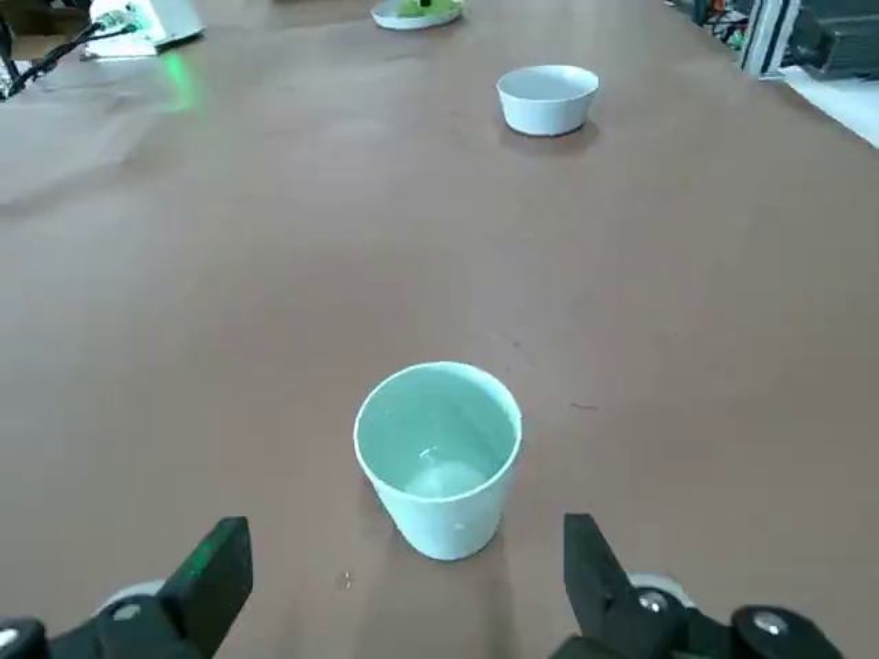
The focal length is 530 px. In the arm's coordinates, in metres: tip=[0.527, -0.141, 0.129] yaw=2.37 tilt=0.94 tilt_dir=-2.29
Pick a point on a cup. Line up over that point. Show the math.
Cup: at (437, 429)
Going straight down, the gripper lands at: (445, 655)
Offset right in the picture ~ -0.001 m
Offset up in the picture ~ 0.105 m
Picture right, in the arm's axes = (cos(yaw), sin(yaw)) = (cos(2.37), sin(2.37)) = (-0.717, 0.697)
Picture up, in the arm's axes = (-sin(yaw), cos(yaw)) = (-0.697, -0.717)
Move = offset right * picture right + offset up * picture up = -0.001 * (-0.717, 0.697) + 0.105 * (-0.697, -0.717) = (-0.072, -0.076) m
Goal = tip + move = (0.527, -0.141) + (-0.072, -0.076) = (0.455, -0.217) m
Length of the move = sqrt((-0.072)**2 + (-0.076)**2) = 0.105 m
Lined up already (within 0.02 m)? 0.105 >= 0.02, so no
